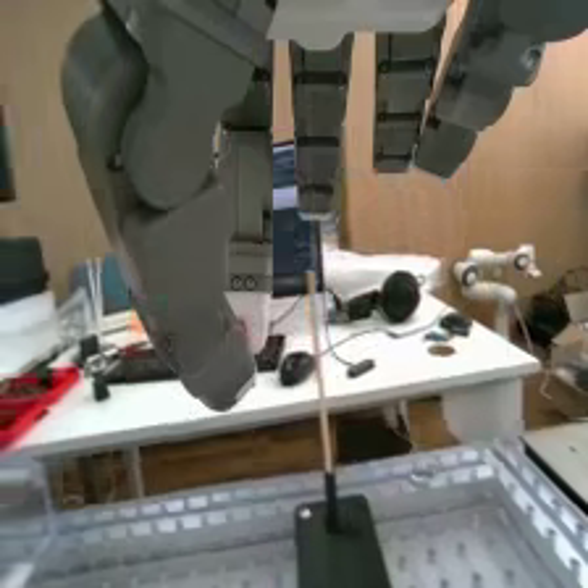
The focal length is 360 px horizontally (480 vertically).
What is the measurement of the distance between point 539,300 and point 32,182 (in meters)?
3.744

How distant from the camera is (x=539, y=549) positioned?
0.281m

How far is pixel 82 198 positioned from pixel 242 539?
2740mm

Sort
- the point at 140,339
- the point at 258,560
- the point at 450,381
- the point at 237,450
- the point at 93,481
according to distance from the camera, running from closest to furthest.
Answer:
the point at 258,560, the point at 450,381, the point at 140,339, the point at 93,481, the point at 237,450

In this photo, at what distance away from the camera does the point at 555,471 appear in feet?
1.145

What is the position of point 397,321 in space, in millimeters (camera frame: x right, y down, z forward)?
(271, 59, 976)

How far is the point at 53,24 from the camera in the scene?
7.839ft

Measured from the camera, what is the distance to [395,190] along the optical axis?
2.500 m

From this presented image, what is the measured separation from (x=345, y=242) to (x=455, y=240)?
0.796 m

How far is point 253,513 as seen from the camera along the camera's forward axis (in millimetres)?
353

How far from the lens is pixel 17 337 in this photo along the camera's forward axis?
103.3cm

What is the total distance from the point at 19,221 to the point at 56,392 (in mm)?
2324

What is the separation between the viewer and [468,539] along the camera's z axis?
29.6 cm

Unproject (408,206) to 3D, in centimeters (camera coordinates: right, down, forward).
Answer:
(77.4, -45.9, 252.2)

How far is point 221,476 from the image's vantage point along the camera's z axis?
72.71 inches

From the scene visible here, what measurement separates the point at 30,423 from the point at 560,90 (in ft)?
10.692

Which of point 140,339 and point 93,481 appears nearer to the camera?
point 140,339

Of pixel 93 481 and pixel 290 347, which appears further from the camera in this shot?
pixel 93 481

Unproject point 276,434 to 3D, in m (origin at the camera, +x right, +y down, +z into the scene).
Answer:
(-0.123, 0.630, 2.121)

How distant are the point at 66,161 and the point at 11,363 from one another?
6.207 ft

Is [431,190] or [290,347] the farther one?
[431,190]

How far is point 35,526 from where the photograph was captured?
1.101 ft

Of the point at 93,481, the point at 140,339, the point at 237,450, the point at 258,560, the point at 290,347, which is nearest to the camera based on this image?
the point at 258,560
